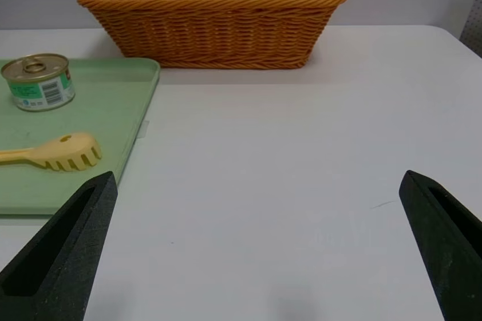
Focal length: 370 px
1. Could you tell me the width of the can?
About 0.058 metres across.
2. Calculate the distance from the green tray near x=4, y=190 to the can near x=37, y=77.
Roughly 0.131 metres.
